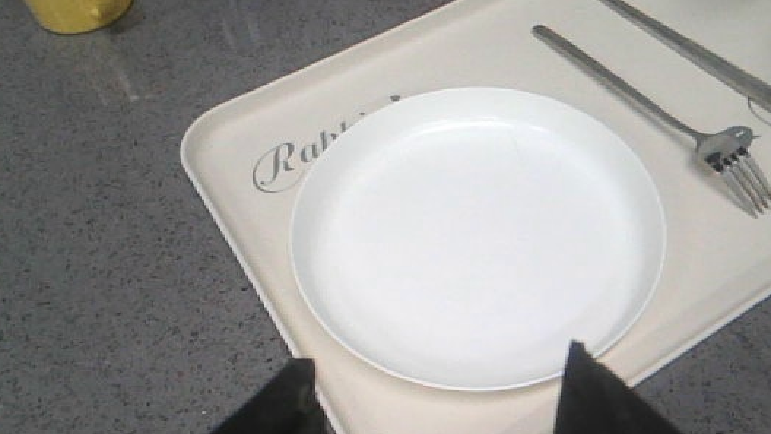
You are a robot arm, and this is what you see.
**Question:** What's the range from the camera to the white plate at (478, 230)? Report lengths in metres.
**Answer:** 0.369

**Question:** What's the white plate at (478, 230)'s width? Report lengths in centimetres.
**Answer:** 18.2

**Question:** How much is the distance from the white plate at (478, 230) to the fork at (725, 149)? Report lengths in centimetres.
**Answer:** 13.8

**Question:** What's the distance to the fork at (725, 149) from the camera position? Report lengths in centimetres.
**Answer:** 38.1

